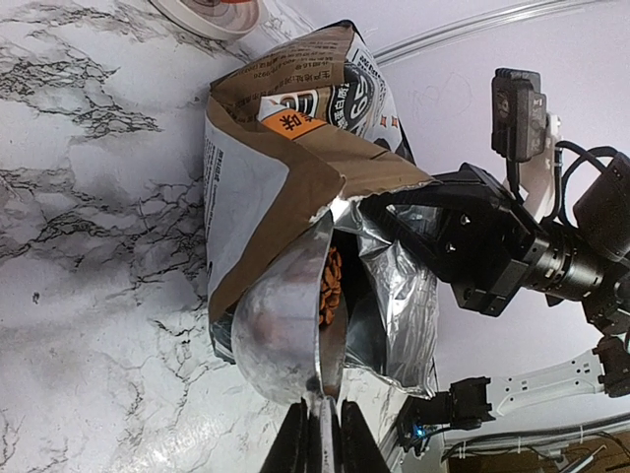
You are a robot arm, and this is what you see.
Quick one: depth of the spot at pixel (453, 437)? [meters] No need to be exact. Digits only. 0.72
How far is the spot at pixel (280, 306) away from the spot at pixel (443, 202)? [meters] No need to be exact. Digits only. 0.13
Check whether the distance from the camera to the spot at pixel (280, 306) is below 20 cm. Yes.
